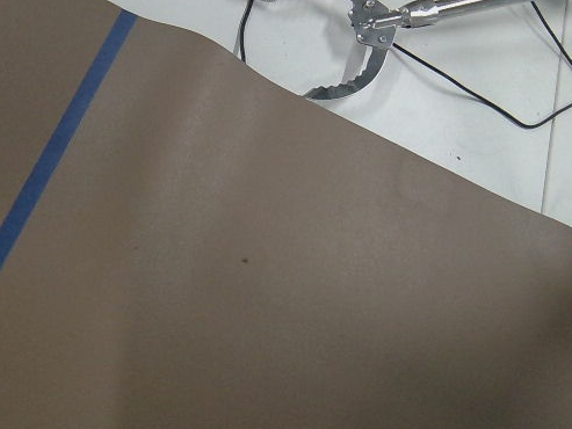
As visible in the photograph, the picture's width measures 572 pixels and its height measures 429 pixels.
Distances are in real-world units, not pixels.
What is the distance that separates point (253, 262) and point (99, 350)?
0.095 m

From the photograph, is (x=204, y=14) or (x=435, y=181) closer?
(x=435, y=181)

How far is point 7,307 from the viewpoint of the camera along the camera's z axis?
0.843ft

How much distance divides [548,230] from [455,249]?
0.082 meters

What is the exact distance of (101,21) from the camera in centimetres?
31.5

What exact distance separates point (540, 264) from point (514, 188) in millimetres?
177

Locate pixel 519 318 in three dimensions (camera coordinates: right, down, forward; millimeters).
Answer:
(152, 68, 366)

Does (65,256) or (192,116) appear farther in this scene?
(192,116)

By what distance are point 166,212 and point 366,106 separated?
0.894 feet

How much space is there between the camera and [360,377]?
0.315 meters

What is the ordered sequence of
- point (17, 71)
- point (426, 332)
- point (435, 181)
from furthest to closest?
point (435, 181)
point (426, 332)
point (17, 71)

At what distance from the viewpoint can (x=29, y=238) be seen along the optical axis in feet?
0.882

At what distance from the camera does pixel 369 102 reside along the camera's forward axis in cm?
51.1

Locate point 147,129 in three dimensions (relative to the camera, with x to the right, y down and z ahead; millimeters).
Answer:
(-80, -49, 307)

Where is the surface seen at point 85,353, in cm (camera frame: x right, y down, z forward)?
(-10.0, 6.9, 26.5)

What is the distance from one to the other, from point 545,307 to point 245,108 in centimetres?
24.1

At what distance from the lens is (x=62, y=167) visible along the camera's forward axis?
0.284 metres

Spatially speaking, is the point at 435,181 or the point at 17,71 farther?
the point at 435,181

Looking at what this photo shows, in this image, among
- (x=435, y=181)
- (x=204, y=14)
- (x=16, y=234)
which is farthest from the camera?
(x=204, y=14)

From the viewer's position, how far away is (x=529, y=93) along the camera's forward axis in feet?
1.937

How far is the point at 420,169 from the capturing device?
14.58 inches

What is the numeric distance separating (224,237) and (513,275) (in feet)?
0.660

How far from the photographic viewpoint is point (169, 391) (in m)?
0.275
